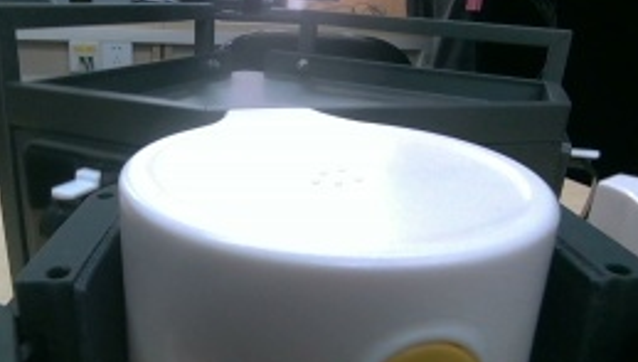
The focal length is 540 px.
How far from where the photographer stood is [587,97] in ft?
4.996

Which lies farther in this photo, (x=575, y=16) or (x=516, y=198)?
(x=575, y=16)

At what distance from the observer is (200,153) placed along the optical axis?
83 millimetres

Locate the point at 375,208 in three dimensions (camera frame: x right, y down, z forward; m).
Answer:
(0.007, 0.003, 0.068)

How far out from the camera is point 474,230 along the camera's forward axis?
0.064 m

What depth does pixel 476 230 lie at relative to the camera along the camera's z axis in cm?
6.4

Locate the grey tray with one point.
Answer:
[392, 94]

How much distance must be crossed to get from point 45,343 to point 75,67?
61.10 inches

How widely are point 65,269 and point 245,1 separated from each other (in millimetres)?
2011

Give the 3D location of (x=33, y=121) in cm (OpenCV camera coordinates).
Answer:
(-12.9, -2.7, 22.8)

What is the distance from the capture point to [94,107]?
21.8 cm

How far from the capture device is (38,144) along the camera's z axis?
22.8 cm

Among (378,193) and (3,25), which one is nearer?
(378,193)

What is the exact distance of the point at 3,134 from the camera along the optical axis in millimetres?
233

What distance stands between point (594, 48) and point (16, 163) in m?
1.559

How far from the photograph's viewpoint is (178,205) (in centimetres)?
6.3

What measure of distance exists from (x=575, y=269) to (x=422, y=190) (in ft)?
0.078

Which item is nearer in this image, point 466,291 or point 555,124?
point 466,291
